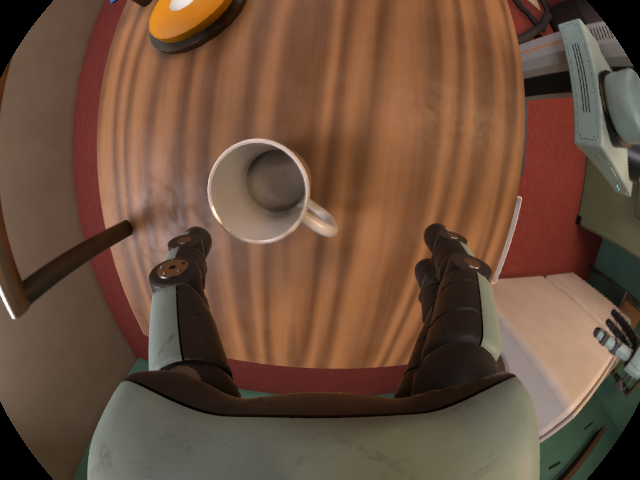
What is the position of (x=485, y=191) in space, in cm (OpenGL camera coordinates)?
(23.0, 6.8, -23.4)

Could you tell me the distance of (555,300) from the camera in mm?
857

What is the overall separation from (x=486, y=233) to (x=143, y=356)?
292.5 cm

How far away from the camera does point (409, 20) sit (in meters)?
0.15

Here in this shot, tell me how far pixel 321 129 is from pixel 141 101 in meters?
0.26

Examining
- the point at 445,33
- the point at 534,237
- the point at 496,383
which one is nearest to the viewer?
the point at 496,383

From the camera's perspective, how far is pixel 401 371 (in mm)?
1560

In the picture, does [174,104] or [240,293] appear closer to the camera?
[174,104]

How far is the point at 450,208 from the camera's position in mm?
244

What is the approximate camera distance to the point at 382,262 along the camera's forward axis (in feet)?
0.89

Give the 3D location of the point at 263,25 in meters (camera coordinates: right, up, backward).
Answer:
(-0.067, 0.253, -0.158)

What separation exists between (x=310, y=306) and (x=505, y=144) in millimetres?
373

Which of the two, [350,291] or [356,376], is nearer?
[350,291]

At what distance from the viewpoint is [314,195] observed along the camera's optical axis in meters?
0.24

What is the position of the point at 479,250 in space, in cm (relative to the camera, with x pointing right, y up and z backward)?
(24.3, -1.6, -26.7)

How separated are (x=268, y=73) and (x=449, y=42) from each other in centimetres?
23.8

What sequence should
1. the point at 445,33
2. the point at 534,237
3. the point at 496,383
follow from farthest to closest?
the point at 534,237
the point at 445,33
the point at 496,383

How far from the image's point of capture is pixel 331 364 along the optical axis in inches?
13.75

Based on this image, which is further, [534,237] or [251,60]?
[534,237]

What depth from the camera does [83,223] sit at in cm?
102.8

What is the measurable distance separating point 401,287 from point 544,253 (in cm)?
205.4

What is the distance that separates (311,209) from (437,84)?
220 mm

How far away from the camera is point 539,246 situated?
113.3 centimetres
